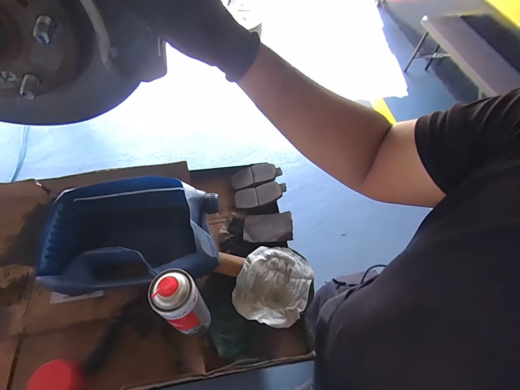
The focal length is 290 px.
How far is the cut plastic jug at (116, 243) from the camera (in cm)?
59.5
